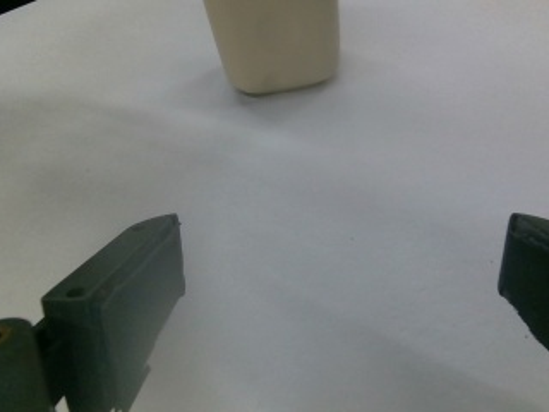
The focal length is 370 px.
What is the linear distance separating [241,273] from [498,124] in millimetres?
169

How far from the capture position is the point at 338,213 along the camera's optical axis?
0.603 ft

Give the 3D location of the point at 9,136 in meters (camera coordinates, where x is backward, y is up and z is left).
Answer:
(-0.287, 0.051, 0.191)

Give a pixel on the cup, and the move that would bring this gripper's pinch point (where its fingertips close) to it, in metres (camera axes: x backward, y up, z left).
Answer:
[275, 43], offset (-0.121, 0.107, 0.018)

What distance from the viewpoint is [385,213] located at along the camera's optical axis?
17.8 centimetres

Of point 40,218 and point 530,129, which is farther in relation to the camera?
point 40,218

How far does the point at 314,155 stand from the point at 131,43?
0.253 metres

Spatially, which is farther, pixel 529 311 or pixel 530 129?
pixel 530 129

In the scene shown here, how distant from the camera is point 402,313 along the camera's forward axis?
14.4 cm

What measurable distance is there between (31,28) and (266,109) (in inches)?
13.71

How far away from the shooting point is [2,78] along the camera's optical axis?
1.181 feet

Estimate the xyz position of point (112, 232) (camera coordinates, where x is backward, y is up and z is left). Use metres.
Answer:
(-0.202, -0.014, 0.084)

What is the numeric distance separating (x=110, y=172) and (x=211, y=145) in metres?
0.063

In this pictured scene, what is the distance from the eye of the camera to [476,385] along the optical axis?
0.402 feet

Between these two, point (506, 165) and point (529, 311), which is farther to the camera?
point (506, 165)

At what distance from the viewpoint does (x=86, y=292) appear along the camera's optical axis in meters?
0.064

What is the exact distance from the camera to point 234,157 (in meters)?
0.227

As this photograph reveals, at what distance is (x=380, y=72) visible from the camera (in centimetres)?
26.3
